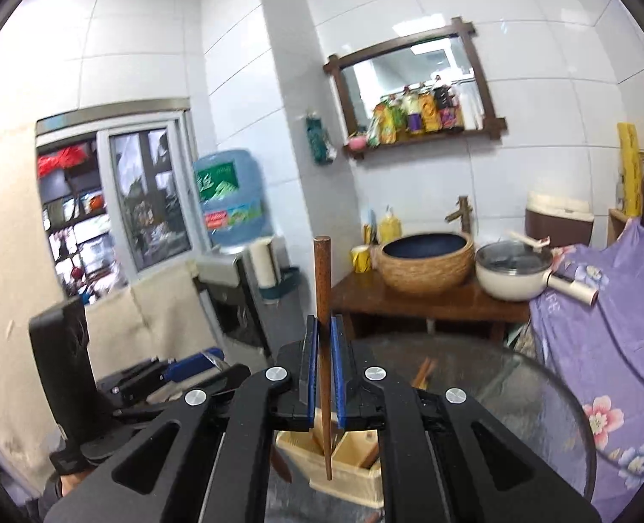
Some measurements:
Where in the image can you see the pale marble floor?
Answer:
I'd need a view that shows the pale marble floor, and this one doesn't.
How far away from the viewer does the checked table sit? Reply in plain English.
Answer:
I don't see the checked table anywhere in the frame.
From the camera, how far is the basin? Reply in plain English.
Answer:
I'd estimate 30.8 inches.
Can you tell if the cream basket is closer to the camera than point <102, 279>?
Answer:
yes
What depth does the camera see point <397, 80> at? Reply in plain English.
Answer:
Looks like 37.7 inches.
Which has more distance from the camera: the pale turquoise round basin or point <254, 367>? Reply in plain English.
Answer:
I can't find the pale turquoise round basin in this picture.
